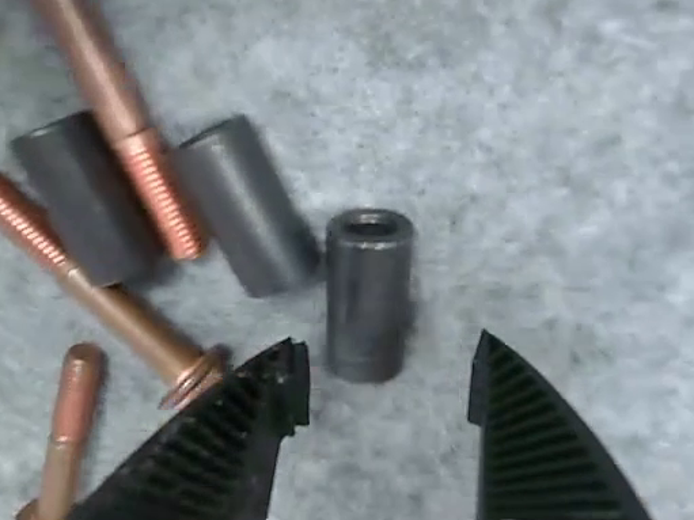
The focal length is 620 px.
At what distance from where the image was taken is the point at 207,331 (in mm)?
155

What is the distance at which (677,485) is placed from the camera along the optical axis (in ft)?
0.546

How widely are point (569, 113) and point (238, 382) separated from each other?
8.4cm

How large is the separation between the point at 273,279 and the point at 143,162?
0.038m

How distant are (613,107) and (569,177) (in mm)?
16

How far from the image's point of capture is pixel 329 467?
0.568 ft

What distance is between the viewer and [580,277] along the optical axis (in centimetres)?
14.1

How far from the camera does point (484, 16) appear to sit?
118 millimetres

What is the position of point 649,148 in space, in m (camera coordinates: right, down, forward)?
(0.061, -0.022, 0.126)

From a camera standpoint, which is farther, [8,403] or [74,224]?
[8,403]

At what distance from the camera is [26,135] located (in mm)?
128

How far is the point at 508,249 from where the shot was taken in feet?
0.458

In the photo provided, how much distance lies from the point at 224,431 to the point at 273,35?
7.5cm

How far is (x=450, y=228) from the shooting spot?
13.9cm

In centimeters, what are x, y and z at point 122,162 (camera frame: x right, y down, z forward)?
(-4.9, -2.1, 13.4)

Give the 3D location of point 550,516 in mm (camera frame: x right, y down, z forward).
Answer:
(28, 35, 83)

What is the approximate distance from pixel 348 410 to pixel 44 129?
99 millimetres

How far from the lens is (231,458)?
98 millimetres

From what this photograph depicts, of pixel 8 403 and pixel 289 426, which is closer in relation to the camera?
pixel 289 426

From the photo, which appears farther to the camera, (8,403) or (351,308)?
(8,403)

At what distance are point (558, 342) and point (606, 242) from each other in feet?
0.092
